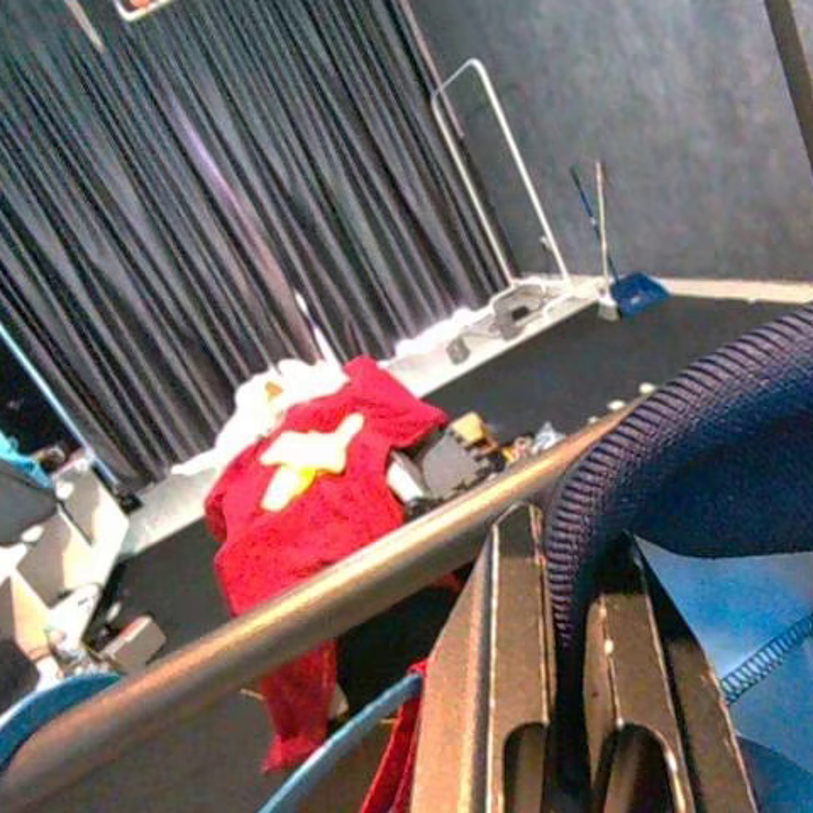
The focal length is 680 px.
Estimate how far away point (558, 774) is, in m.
0.074
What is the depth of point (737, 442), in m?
0.074
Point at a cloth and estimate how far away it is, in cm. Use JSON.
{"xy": [273, 549], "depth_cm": 113.6}
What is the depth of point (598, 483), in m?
0.077
